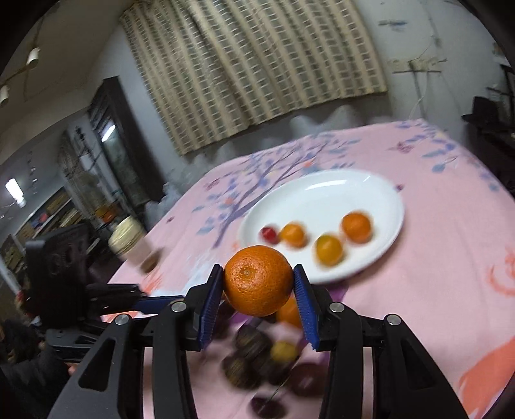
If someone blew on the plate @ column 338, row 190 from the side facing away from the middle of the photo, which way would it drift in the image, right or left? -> left
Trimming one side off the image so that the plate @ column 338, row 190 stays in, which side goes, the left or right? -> left
